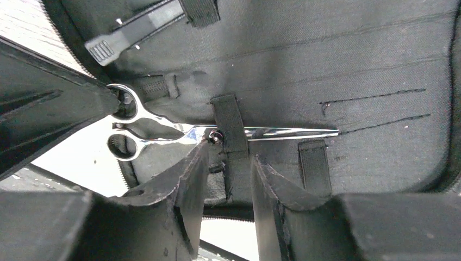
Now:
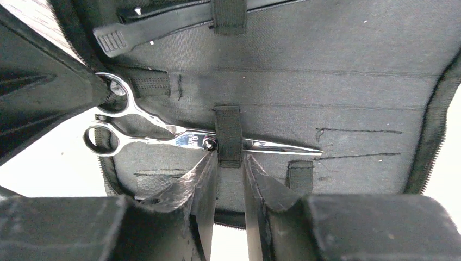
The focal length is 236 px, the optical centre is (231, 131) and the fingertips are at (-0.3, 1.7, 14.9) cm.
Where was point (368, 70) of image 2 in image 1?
[362, 27]
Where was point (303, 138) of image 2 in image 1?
[308, 116]
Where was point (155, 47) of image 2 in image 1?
[146, 51]
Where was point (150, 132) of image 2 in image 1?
[162, 133]
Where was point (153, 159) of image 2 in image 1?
[166, 160]
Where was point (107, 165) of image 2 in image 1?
[127, 171]
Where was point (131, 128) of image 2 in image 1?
[147, 131]
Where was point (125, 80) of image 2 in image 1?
[131, 87]
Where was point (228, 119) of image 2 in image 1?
[226, 109]
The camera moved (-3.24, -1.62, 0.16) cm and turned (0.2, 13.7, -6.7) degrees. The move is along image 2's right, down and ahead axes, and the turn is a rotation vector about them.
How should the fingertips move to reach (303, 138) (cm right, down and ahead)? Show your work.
Same point in image 1: (308, 116)
Lens distortion: small
Corrected for the turn = (308, 116) rotated by (-0.2, -13.7, 6.7) degrees = (250, 123)
Shift in x = 250 − 303 = -53 px
Pixels from centre = 250 − 231 = 19 px
Depth = (focal length × move right − pixels from centre × move ahead) ÷ shift = (236 × (-3.24) − 19 × 0.16) ÷ (-53) = (-764.64 − 3.04) ÷ (-53) = -767.68 ÷ (-53) = 14.5 cm
Right of the camera = (x − centre x) × depth ÷ focal length = (303 − 231) × 14.5 ÷ 236 = 4.4 cm
Down from the camera = (y − centre y) × depth ÷ focal length = (138 − 131) × 14.5 ÷ 236 = 0.4 cm
Offset = (right, down, depth) − fingertips = (4.4, 0.4, 14.5) − (-0.3, 1.7, 14.9) = (4.7, -1.3, -0.4) cm
If I closed now, would that point be between the fingertips? maybe
